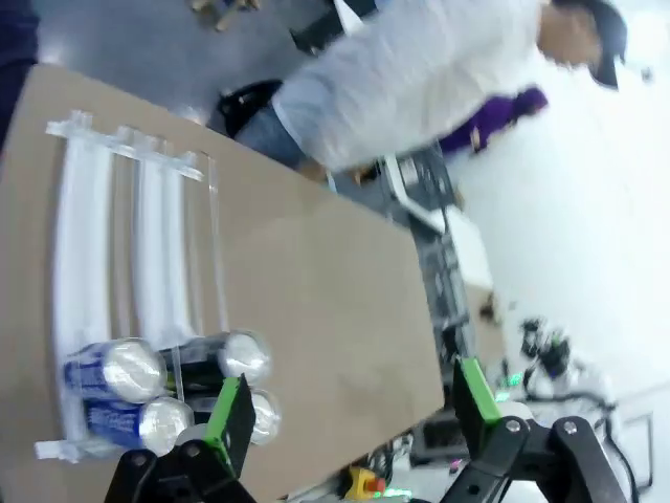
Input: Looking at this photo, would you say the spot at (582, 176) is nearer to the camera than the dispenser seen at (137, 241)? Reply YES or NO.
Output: NO
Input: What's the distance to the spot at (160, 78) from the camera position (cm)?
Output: 171 cm
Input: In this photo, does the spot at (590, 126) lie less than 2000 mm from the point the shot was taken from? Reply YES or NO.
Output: NO
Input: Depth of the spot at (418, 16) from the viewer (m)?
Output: 0.61 m
